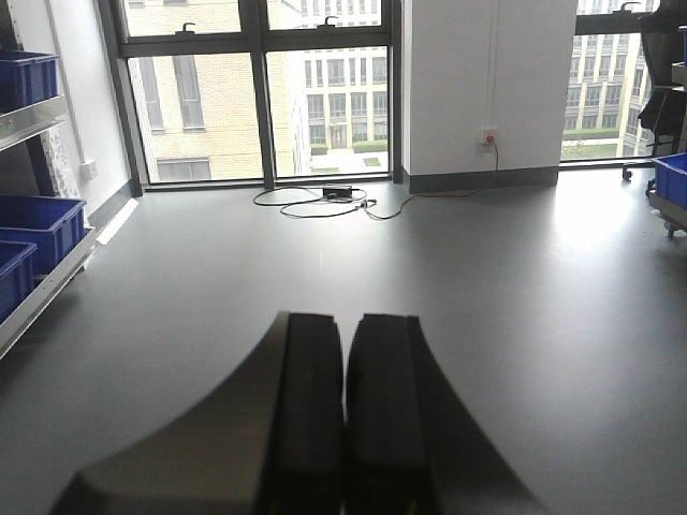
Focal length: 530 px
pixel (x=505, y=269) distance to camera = 7.1 feet
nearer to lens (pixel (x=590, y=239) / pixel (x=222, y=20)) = pixel (x=590, y=239)
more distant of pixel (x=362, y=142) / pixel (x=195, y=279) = pixel (x=362, y=142)
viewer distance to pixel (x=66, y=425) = 4.8 feet
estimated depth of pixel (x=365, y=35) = 10.1 feet
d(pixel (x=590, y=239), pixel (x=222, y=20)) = 7.6 feet
